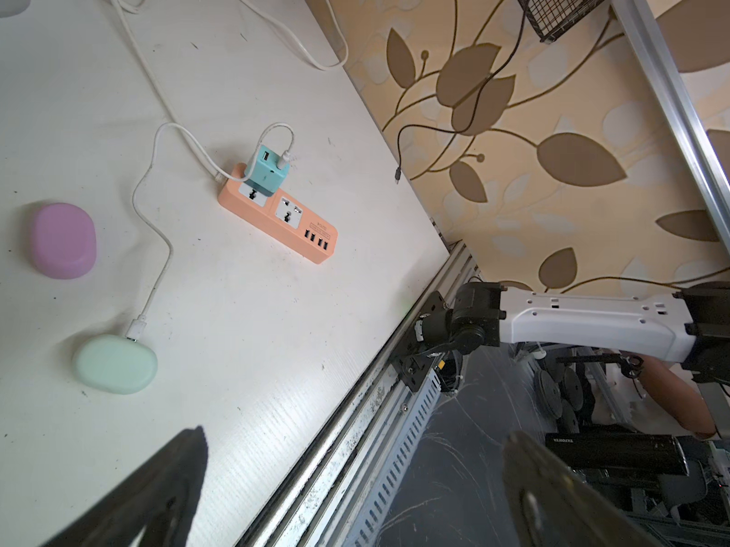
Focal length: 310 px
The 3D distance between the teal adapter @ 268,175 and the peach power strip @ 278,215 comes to 5.0 cm.
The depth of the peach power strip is 38.8 cm.
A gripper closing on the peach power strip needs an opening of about 5.5 cm.
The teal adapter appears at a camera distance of 35.5 cm.
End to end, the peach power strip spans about 15.6 cm.
